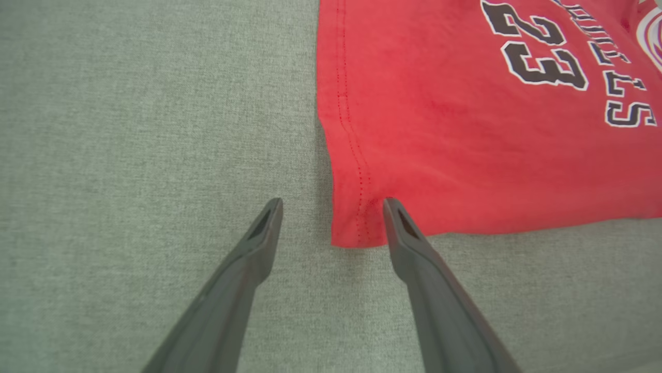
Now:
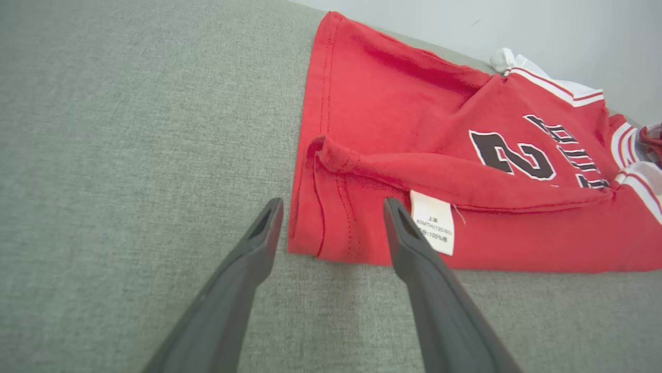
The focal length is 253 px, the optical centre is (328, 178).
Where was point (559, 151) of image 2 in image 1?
[572, 22]
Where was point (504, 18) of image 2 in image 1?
out of view
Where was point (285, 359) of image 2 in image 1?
[315, 139]
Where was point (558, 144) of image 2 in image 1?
[574, 20]
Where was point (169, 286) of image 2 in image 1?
[227, 90]
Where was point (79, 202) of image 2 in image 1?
[155, 39]
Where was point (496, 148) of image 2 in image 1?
[506, 15]
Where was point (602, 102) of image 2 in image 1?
out of view
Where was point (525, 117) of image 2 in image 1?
out of view
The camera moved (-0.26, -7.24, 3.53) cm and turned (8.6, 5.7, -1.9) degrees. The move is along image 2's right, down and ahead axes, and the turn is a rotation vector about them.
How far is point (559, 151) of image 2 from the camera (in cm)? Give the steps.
Same point in image 1: (572, 22)
Lens distortion: too large to triangulate
Depth: about 20.7 cm
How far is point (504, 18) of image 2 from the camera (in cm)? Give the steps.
Same point in image 1: out of view, so can't triangulate
Depth: about 43.7 cm
